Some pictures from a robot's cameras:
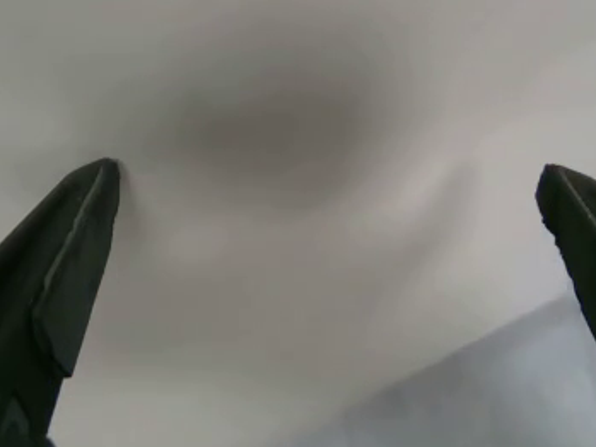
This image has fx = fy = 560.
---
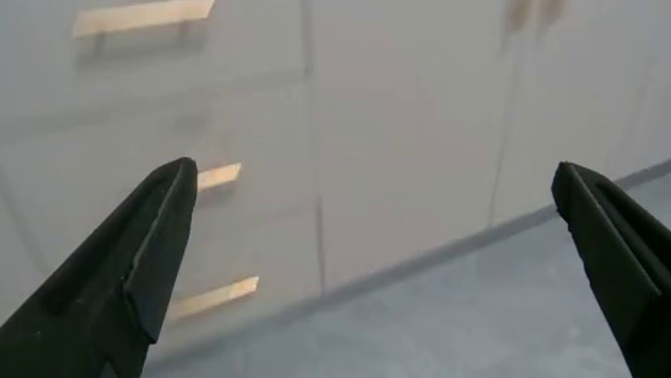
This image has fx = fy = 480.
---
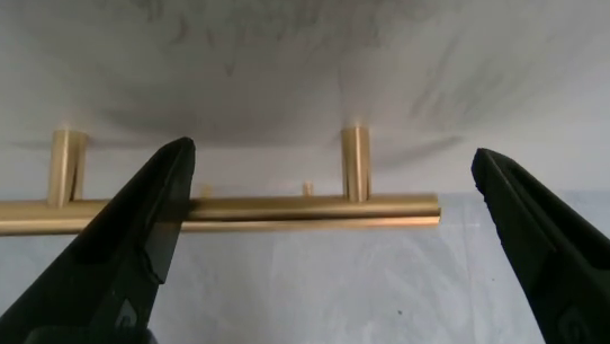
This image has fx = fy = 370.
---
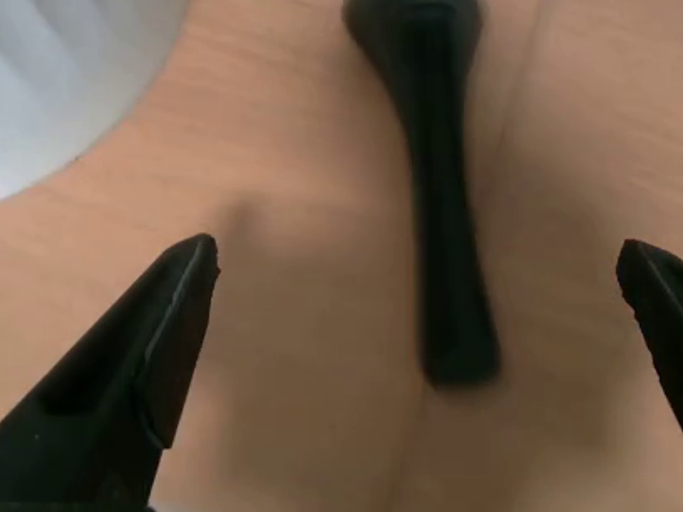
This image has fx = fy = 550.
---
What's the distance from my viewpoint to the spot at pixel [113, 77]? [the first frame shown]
roughly 144 millimeters
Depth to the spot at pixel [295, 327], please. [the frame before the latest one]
roughly 539 millimeters
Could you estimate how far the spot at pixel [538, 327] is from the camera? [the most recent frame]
roughly 185 millimeters
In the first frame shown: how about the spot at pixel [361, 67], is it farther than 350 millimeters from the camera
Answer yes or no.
no
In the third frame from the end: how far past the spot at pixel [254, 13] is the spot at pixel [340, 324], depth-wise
roughly 387 millimeters
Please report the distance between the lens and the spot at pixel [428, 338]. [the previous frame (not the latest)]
roughly 556 millimeters
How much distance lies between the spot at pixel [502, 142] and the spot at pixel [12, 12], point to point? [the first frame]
roughly 168 millimeters
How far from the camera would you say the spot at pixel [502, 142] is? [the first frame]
roughly 211 millimeters
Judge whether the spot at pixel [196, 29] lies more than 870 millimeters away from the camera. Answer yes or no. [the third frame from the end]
no
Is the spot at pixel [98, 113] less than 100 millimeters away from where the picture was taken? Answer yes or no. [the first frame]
no
